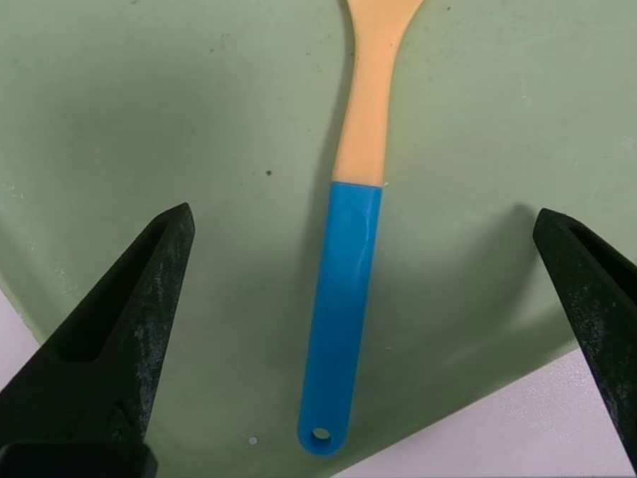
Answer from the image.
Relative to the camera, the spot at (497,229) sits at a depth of 0.129 meters.
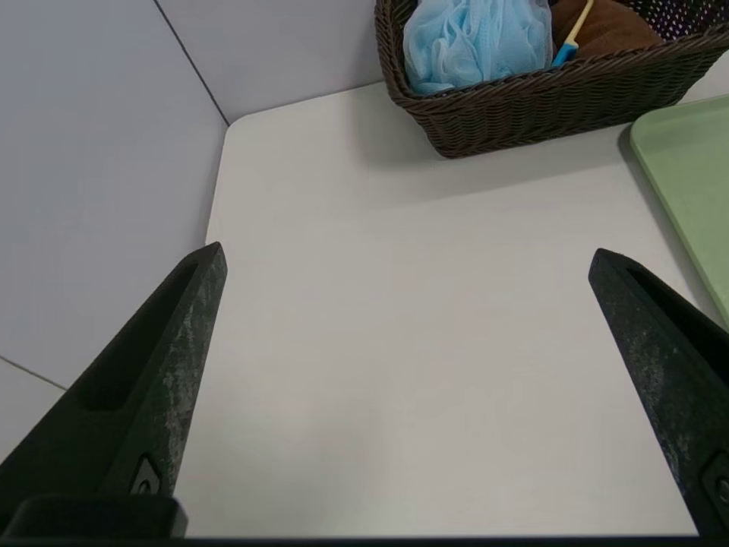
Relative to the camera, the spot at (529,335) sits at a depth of 0.365 meters.
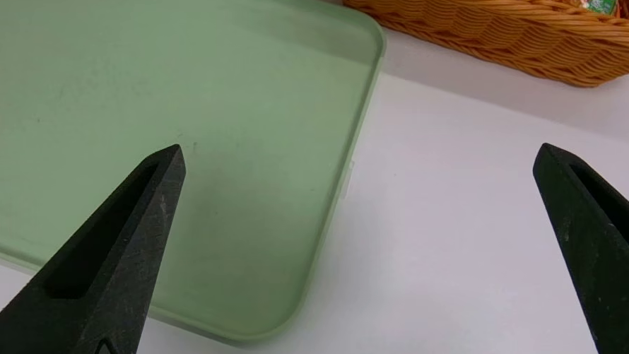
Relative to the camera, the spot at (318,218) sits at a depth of 0.310 meters.
